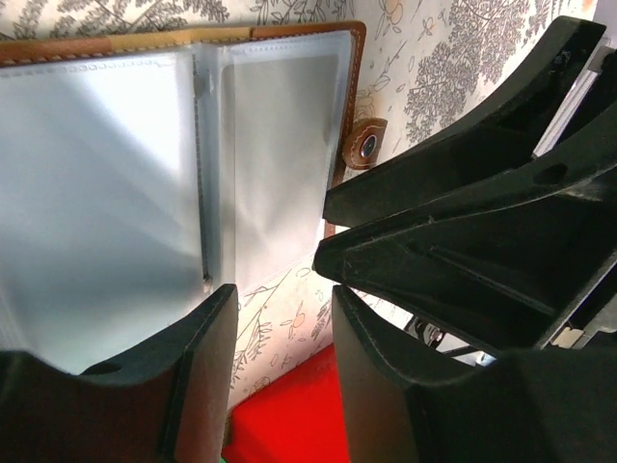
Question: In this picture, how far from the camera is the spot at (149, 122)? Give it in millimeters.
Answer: The depth is 108 mm.

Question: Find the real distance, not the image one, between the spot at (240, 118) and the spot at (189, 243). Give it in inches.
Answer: Around 1.7 in, point to point.

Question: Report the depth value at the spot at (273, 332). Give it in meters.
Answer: I'd say 0.215 m.

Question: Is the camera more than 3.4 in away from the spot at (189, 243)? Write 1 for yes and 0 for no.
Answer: 1

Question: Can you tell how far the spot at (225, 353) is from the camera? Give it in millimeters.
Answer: About 112 mm.

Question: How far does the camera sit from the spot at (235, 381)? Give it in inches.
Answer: Around 8.2 in.

